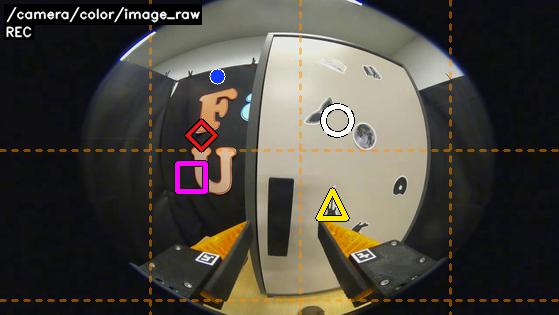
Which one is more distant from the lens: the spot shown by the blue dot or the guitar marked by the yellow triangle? the spot shown by the blue dot
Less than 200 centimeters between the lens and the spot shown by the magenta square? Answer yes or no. yes
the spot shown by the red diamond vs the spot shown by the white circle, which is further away the spot shown by the red diamond
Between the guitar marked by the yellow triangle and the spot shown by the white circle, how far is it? approximately 15.5 centimeters
